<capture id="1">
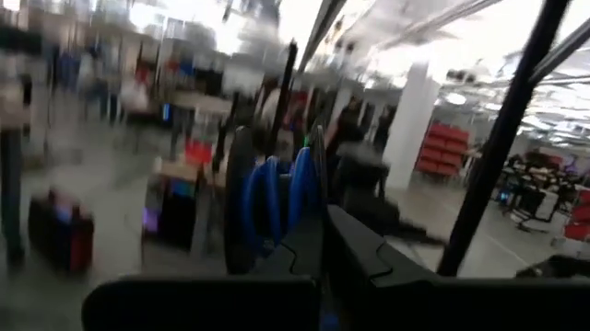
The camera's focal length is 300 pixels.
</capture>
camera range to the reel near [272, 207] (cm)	11
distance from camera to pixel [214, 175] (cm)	222
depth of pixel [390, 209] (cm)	28
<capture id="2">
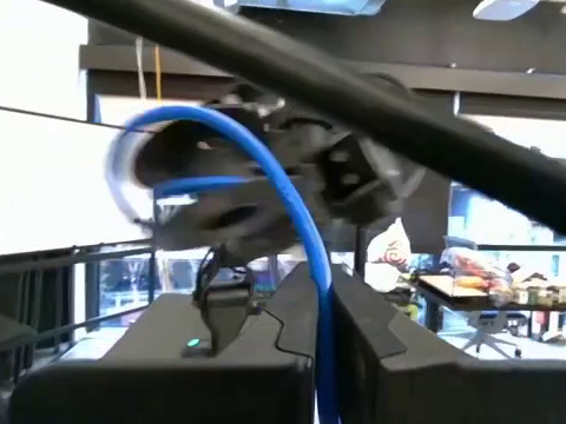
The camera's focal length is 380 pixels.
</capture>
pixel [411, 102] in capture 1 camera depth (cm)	491
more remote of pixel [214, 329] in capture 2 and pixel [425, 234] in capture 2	pixel [425, 234] in capture 2
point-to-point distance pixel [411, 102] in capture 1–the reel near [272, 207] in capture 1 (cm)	528
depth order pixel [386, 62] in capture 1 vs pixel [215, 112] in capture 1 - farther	pixel [386, 62] in capture 1
